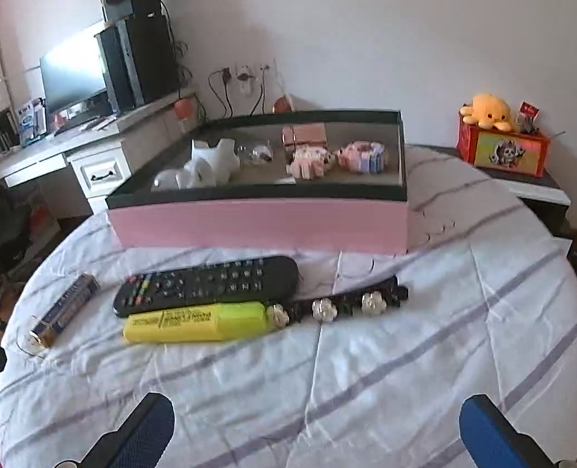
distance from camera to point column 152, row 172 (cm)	37.7
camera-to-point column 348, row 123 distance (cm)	43.4
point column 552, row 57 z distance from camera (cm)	91.2
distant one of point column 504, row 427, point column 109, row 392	point column 109, row 392
